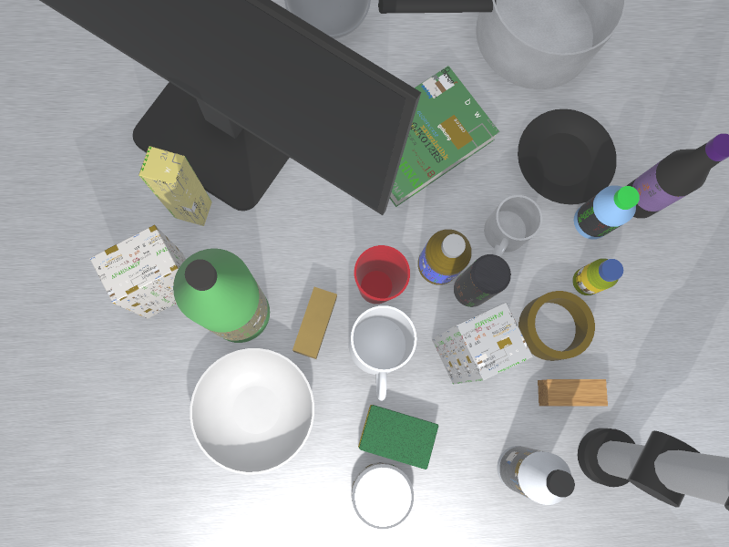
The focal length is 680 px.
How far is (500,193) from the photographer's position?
104.2 cm

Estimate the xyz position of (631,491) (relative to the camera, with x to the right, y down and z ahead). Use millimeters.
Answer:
(383, 313, 969)

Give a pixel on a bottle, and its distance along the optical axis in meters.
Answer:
[221, 295], 0.719 meters

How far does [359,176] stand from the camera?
811 millimetres

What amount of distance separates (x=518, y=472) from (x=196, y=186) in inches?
22.20

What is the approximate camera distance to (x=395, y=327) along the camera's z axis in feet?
3.253

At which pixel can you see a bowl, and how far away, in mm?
[251,411], 959 mm

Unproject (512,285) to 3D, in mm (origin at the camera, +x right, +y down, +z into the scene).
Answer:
(223, 19, 1016)

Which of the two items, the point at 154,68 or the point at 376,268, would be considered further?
the point at 376,268

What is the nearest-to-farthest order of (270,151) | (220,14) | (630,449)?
(220,14), (630,449), (270,151)

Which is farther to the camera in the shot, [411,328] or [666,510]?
[666,510]

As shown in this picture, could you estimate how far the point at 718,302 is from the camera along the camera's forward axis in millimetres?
1028

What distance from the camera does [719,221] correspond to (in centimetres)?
105.2

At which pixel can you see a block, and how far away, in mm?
[572,392], 947 mm

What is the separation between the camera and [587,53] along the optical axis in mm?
976

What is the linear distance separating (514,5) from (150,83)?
594 mm

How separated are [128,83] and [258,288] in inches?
17.33

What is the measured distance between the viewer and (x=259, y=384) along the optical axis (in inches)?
38.04

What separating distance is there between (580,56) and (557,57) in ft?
0.112

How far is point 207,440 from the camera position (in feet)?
3.018
